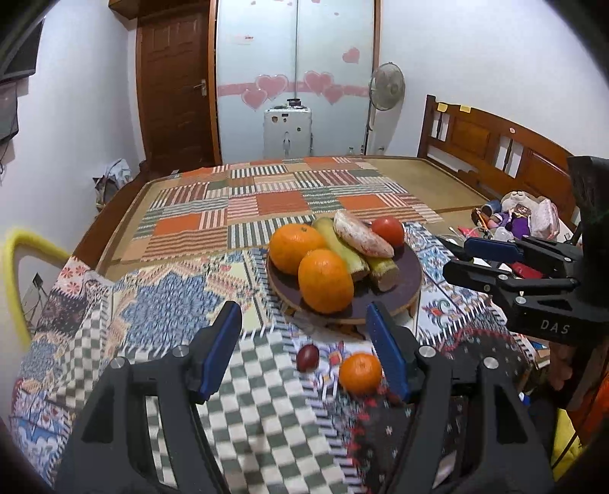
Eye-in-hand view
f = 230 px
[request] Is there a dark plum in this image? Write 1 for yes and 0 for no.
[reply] 1
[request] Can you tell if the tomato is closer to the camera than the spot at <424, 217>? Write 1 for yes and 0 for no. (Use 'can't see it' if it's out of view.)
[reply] 1
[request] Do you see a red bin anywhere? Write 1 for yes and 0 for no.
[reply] 0
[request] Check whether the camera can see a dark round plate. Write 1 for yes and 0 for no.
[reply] 1
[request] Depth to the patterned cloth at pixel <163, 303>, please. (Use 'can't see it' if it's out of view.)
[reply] 9.9 inches.
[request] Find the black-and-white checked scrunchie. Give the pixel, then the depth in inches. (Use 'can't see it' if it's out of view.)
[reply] can't see it
